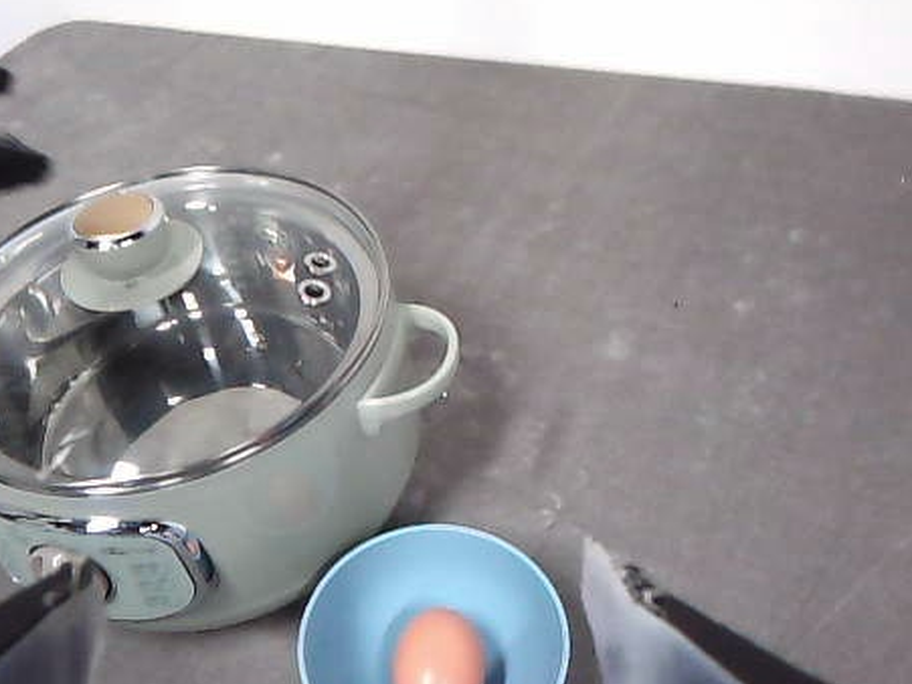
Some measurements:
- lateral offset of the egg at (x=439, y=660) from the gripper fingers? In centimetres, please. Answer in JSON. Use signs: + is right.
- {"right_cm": 4.1}
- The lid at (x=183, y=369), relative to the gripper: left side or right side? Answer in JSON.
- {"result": "left"}
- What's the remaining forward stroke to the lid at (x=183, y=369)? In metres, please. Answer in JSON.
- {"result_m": 0.408}
